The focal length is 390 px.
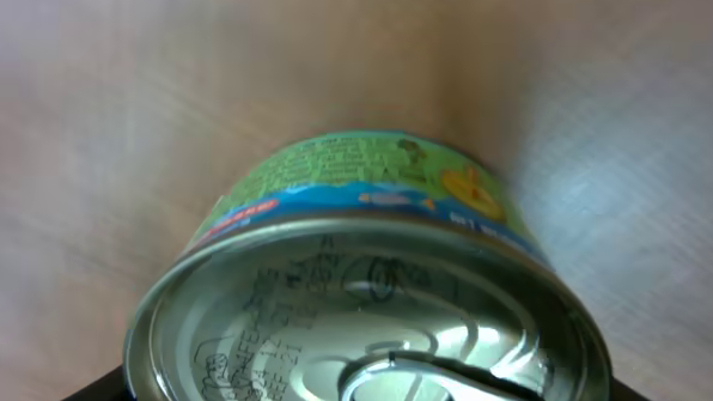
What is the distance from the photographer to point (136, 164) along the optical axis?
0.080 metres

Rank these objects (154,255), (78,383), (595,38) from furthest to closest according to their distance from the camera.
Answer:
(78,383) > (154,255) > (595,38)

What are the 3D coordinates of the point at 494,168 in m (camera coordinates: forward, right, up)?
(0.074, 0.027, 0.006)

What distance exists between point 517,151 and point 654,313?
0.057 m

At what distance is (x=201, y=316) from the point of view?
0.064 metres

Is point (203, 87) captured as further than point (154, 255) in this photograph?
No

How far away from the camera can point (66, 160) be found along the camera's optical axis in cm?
8.0

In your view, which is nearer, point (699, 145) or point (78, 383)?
point (699, 145)

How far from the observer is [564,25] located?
0.200ft

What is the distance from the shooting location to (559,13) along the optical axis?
0.060 meters

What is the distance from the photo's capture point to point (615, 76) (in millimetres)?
64

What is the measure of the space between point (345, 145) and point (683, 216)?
70 mm

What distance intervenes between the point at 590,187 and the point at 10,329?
0.154 m

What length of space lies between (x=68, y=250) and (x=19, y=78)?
1.63 inches

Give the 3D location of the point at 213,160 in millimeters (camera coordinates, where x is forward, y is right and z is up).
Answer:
(78, -29, 8)

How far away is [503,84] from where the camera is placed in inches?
2.61

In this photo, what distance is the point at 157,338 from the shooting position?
6.5 centimetres
